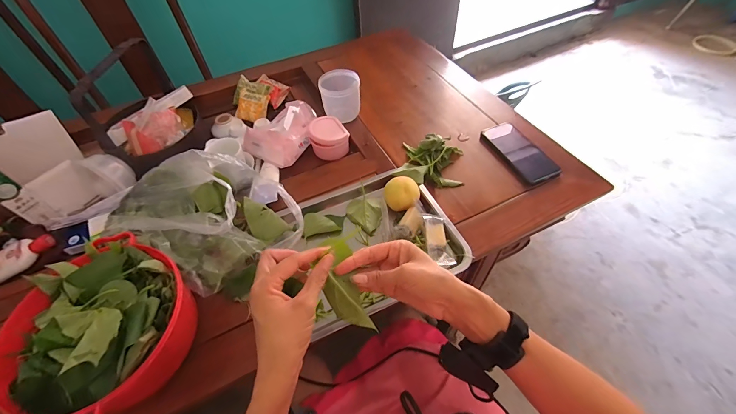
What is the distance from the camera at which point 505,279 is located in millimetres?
1203

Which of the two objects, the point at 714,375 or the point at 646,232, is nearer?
the point at 714,375

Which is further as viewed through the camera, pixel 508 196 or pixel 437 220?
pixel 508 196

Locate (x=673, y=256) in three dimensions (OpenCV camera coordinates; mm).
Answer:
(1251, 201, 1319)

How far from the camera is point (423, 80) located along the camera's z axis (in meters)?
0.844

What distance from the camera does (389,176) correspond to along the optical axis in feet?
2.009

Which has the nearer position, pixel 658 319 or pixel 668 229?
pixel 658 319

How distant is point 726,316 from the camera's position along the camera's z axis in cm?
117.7

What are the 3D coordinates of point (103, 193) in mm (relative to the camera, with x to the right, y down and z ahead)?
(-553, -29, 674)

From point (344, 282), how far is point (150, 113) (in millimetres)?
602

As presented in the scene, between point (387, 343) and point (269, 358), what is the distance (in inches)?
17.57

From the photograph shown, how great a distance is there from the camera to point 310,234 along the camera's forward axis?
0.564m

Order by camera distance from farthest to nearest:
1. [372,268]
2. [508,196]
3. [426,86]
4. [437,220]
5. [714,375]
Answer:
[714,375] > [426,86] > [508,196] > [437,220] > [372,268]

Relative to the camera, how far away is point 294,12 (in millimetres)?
1433

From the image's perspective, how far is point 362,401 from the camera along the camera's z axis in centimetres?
58.8

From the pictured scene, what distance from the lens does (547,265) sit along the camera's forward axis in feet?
4.236

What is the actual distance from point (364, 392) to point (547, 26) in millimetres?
2548

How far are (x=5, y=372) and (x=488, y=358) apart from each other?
56.3 centimetres

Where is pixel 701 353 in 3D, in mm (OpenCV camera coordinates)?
(1145, 504, 1104)

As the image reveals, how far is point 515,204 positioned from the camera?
1.938 feet

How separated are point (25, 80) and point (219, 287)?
4.138ft

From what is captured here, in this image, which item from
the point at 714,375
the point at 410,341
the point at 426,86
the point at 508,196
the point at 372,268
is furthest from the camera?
the point at 714,375

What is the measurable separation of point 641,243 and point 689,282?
201 mm
